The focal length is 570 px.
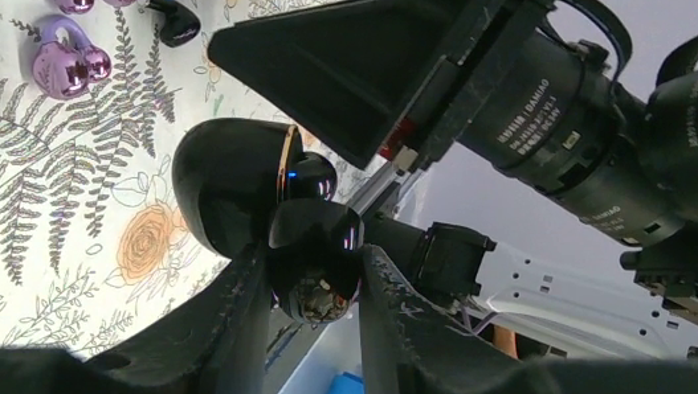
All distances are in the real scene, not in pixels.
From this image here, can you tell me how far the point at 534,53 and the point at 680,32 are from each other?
2.092ft

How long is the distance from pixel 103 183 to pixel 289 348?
0.336m

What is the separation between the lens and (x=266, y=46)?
0.726 ft

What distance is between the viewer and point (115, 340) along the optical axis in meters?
0.279

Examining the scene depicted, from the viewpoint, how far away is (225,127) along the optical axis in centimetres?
13.1

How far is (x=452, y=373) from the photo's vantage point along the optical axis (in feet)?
0.221

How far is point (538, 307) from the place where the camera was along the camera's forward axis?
548 millimetres

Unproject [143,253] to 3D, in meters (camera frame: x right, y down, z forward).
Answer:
(-0.102, 0.028, 0.278)

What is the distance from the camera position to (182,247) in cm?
31.0

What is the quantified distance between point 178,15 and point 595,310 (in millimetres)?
449

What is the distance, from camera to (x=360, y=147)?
22.5 cm

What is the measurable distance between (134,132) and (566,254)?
2.690 feet

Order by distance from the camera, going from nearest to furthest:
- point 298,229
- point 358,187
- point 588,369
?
point 588,369 → point 298,229 → point 358,187

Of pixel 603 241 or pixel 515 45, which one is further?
pixel 603 241

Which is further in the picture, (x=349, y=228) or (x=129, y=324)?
(x=129, y=324)

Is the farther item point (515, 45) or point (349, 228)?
point (515, 45)

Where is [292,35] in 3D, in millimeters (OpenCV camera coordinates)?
(-22, -63, 218)

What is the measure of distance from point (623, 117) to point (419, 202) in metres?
0.723

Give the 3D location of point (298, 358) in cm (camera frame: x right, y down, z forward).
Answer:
(-5.1, 16.2, 57.1)

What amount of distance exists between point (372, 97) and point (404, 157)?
2.7 centimetres

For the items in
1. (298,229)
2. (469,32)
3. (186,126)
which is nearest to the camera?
(298,229)

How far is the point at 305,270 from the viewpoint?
0.126 meters

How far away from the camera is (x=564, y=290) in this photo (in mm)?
544
